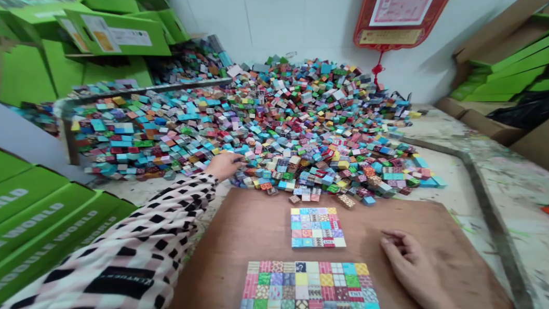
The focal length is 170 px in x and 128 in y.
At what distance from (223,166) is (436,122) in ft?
3.228

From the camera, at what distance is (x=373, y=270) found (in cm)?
25.5

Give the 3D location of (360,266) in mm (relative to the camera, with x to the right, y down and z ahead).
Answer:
(146, 252, 249)

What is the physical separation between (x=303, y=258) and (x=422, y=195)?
0.364 meters

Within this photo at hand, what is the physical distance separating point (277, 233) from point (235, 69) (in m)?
0.980

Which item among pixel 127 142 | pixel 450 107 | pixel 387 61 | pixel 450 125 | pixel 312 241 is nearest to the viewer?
pixel 312 241

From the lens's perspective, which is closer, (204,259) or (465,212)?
(204,259)

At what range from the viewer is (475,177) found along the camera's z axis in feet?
1.339

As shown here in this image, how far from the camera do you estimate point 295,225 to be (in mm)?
324

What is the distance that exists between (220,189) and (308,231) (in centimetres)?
27.4

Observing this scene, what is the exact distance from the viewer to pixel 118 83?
63.2 centimetres

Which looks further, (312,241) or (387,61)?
(387,61)

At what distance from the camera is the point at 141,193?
48.6 cm

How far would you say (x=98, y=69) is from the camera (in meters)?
0.655

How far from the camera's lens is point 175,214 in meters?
0.241

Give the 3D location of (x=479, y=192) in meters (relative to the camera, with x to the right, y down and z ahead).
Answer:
(0.526, 0.128, 0.376)

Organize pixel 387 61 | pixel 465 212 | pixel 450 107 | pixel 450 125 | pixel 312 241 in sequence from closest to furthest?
pixel 312 241 < pixel 465 212 < pixel 450 125 < pixel 450 107 < pixel 387 61

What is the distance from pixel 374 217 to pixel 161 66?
1059 millimetres

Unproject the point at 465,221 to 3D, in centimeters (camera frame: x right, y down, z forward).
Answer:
(42.6, 19.9, 32.1)

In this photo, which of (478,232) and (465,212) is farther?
(465,212)

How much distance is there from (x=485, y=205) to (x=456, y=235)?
0.492ft

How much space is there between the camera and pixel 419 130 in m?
0.694

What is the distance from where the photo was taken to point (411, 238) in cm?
24.9
